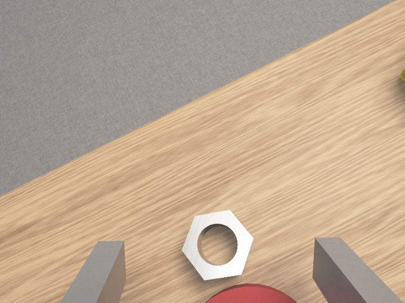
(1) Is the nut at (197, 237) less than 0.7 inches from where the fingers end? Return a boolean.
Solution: False
